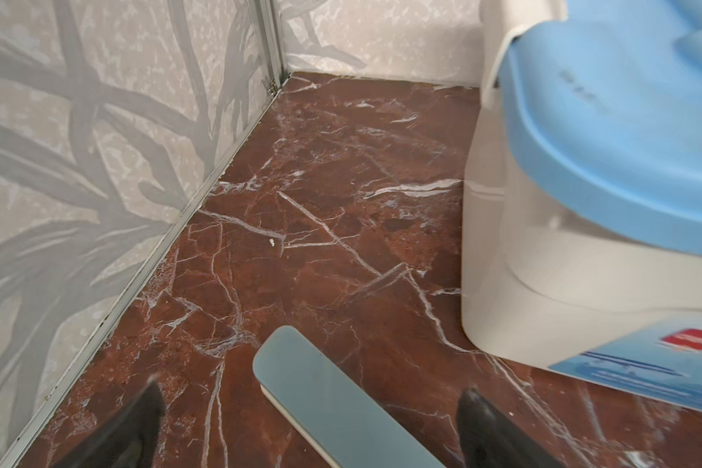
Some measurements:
end effector tip to the blue lid distance - 0.12 m
